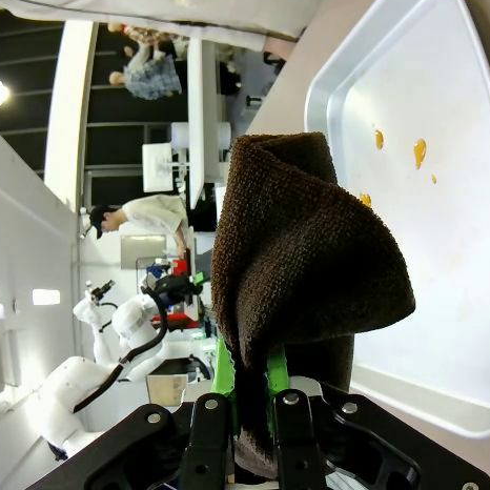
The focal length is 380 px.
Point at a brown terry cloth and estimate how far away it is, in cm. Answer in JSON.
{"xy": [310, 273], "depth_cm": 11.4}
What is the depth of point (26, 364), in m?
3.25
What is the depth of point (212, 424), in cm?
9.2
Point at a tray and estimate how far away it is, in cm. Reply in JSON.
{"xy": [408, 77], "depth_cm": 29.7}
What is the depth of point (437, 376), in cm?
27.2
